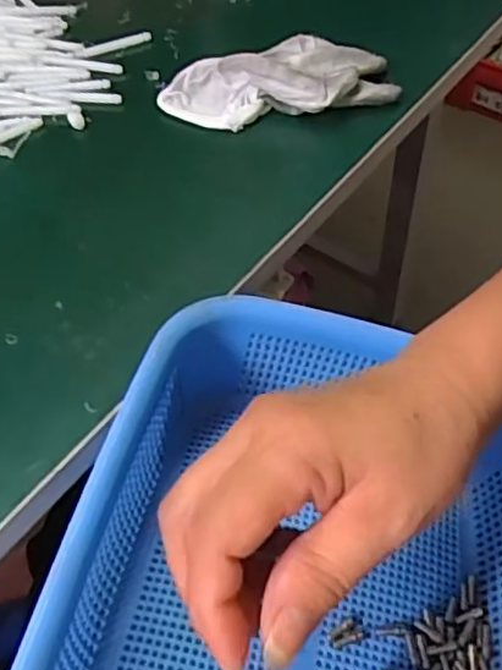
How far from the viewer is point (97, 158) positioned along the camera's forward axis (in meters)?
0.445

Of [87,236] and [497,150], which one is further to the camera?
[497,150]

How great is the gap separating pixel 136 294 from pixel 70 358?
1.95 inches

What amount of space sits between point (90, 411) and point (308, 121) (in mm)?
241

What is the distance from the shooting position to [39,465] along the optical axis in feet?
1.045

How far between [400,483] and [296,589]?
0.048m

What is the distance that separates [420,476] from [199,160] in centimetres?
26.8

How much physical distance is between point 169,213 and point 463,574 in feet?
0.831

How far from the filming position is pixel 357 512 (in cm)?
23.4

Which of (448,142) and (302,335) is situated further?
(448,142)

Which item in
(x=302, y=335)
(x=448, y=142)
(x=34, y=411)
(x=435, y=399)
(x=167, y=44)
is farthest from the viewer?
(x=448, y=142)

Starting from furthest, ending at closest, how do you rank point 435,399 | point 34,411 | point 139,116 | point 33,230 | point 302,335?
point 139,116 > point 33,230 > point 302,335 > point 34,411 > point 435,399

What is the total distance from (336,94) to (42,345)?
23.6cm

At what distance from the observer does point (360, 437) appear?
0.230 meters

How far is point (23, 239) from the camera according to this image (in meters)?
0.403

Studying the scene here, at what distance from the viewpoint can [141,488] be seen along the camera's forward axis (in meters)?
0.354

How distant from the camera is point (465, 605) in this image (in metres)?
0.353

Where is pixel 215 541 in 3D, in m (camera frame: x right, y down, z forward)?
(-0.011, 0.064, 0.226)

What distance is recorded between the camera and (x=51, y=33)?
51.7cm

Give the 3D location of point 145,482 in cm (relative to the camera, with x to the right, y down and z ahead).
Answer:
(-5.2, 7.3, 35.6)

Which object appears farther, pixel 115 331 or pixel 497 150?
pixel 497 150

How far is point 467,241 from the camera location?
133.0 cm

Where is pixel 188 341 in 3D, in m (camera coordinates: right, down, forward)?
(-0.031, 0.003, 0.354)
